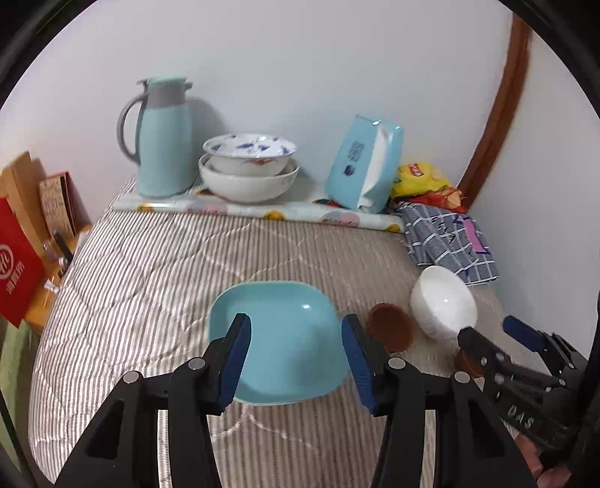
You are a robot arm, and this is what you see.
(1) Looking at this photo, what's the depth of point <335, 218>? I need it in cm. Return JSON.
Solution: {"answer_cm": 42.0}
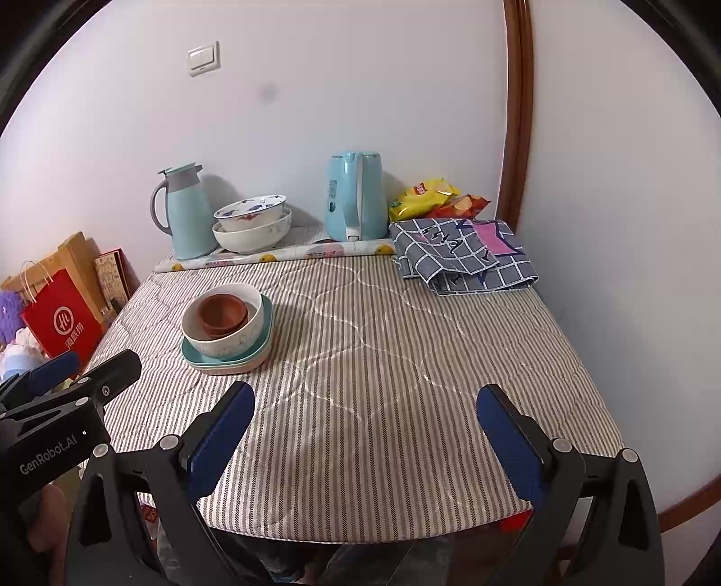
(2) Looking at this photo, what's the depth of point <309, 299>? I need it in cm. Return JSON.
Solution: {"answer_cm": 46.7}
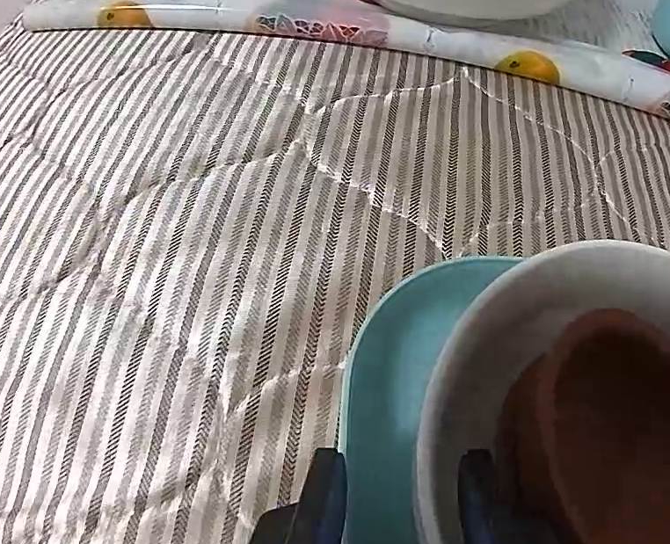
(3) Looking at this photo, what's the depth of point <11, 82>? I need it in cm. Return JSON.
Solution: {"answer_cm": 28.0}
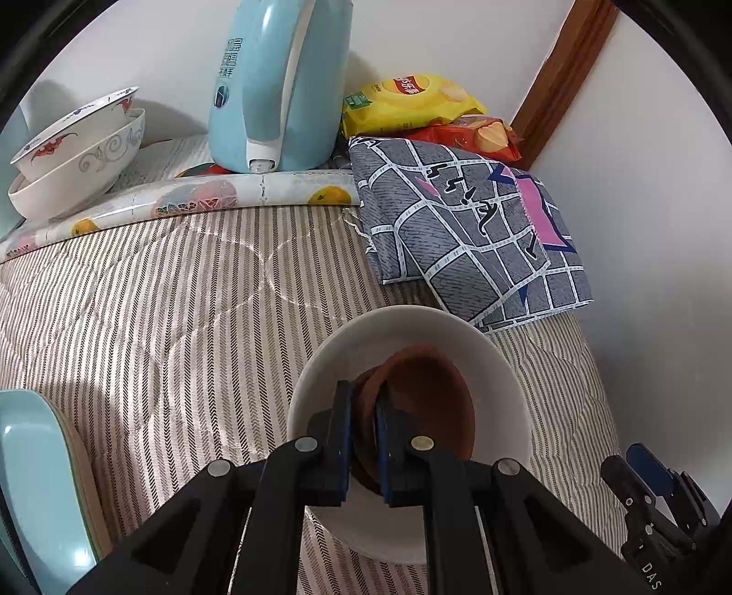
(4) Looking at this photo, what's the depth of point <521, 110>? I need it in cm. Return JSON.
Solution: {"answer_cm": 35.0}
